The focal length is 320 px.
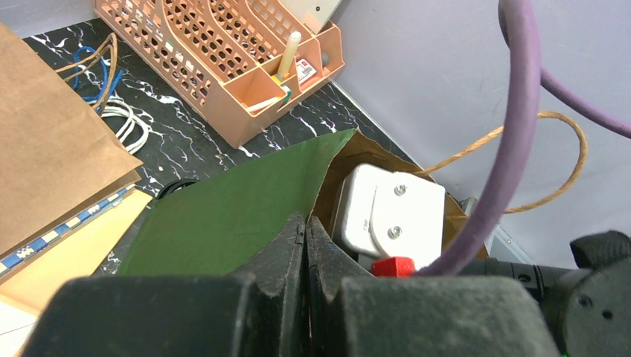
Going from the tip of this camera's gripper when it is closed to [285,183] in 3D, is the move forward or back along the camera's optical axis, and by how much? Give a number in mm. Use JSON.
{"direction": "forward", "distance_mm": 22}

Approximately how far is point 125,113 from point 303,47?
0.319 meters

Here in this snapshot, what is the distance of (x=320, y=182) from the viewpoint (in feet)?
0.490

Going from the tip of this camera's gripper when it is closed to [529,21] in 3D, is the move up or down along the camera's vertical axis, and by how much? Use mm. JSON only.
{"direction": "up", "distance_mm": 59}

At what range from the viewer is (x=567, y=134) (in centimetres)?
56.5

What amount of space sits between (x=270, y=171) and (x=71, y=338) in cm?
16.0

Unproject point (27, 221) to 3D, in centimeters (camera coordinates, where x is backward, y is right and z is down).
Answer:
(-30.9, -27.4, 3.9)

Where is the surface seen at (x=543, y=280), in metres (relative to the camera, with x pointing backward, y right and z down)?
(-0.160, 0.118, 0.050)

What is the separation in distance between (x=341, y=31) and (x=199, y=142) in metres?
0.387

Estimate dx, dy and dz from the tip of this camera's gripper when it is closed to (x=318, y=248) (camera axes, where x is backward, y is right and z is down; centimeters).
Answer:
(5.1, 0.5, 0.3)

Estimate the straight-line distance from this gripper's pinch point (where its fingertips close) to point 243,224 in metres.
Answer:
0.049

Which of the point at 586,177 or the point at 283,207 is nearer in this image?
the point at 283,207

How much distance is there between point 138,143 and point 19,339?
0.241 metres

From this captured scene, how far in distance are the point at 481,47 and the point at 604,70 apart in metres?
0.179

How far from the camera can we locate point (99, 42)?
0.485 meters

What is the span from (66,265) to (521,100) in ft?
1.383

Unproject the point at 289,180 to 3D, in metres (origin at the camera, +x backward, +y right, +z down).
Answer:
(-0.171, -0.011, -0.001)

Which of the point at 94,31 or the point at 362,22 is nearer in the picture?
the point at 94,31

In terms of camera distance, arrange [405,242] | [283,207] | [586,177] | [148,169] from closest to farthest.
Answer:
1. [405,242]
2. [283,207]
3. [148,169]
4. [586,177]

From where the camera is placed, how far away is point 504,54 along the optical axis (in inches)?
21.34

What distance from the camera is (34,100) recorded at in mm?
361

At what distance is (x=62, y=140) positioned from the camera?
1.150ft

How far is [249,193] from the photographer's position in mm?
194

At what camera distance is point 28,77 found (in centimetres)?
37.0

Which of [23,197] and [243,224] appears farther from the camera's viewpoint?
[23,197]

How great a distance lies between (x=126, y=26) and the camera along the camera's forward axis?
501 mm

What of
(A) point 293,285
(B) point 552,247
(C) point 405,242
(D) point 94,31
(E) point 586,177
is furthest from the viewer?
(B) point 552,247
